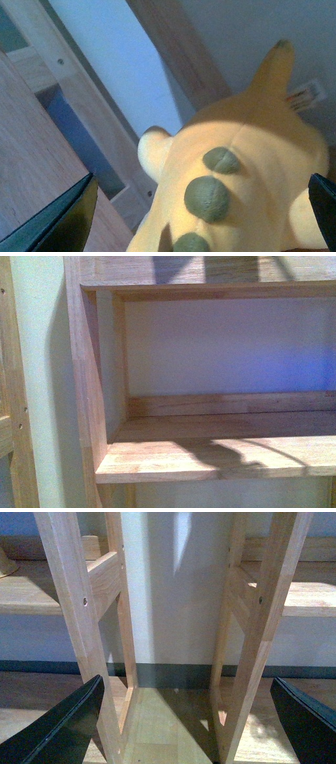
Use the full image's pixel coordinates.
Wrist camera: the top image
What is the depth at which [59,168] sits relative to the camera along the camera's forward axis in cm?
23.2

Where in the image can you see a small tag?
(305, 95)

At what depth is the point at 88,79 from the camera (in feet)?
1.96

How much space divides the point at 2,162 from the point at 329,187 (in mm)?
235

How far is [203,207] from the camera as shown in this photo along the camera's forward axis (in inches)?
4.50

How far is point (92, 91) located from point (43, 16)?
18.6cm

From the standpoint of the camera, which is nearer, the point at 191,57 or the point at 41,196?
the point at 41,196

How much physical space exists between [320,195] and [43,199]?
0.704 feet

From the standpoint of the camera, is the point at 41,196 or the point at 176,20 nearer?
the point at 41,196

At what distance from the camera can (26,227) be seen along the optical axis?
0.07 metres

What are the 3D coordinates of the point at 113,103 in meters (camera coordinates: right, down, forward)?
(-0.123, -0.052, 0.600)

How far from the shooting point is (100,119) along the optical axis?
0.59 m

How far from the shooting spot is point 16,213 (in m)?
0.22

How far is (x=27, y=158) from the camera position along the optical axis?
8.89 inches

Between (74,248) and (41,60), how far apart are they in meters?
0.55

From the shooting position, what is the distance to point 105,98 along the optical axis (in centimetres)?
60.7

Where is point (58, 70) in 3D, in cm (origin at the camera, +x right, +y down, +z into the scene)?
(-23.4, -11.8, 56.6)
